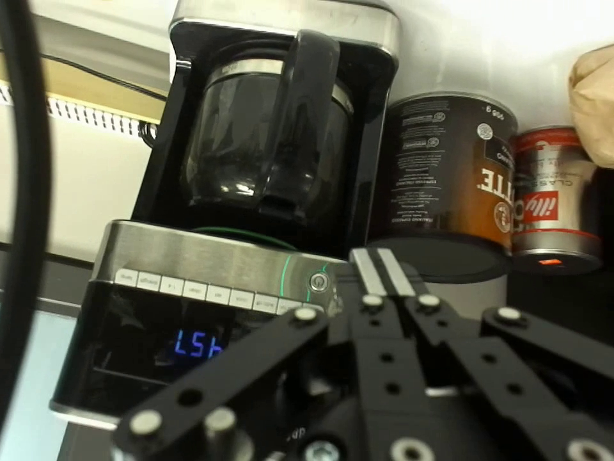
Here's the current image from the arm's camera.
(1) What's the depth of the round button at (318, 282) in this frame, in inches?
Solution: It's roughly 12.7 inches from the lens.
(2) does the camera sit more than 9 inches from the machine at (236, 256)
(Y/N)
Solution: Y
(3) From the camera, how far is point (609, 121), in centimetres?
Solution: Close to 42.1 centimetres.
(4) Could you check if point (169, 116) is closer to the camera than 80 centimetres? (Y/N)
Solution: Y
